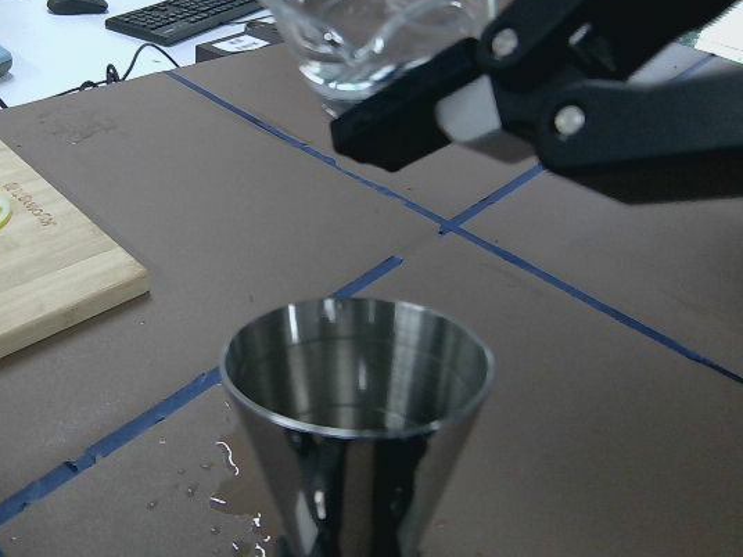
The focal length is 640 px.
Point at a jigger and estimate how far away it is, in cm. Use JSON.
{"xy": [359, 394], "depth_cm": 14.5}
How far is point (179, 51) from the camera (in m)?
1.093
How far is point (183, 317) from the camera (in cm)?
41.6
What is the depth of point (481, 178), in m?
0.615
